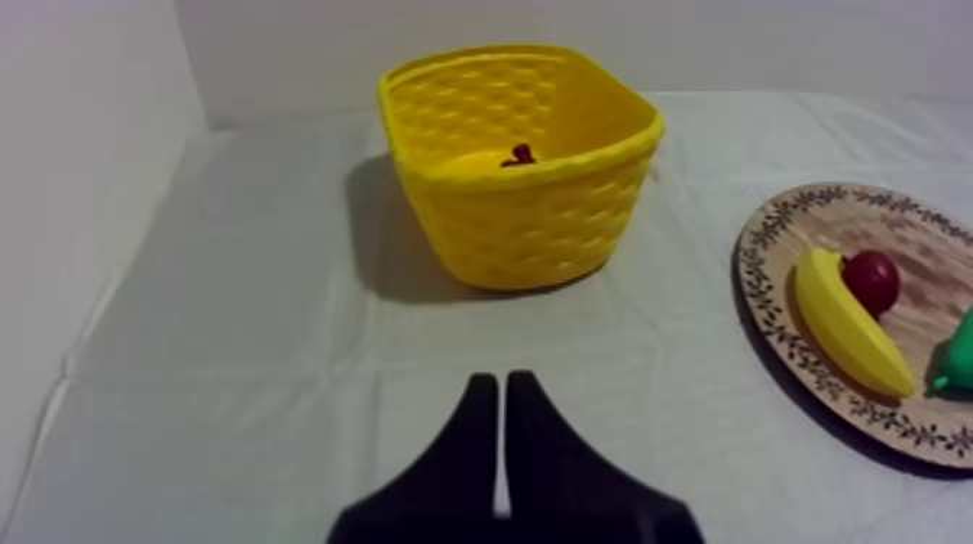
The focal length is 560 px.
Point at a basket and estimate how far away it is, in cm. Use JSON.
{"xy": [524, 222], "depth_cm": 35.6}
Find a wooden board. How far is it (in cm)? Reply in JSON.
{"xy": [846, 217], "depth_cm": 45.0}
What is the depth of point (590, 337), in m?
0.377
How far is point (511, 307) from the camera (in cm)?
40.3
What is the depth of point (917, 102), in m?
0.667
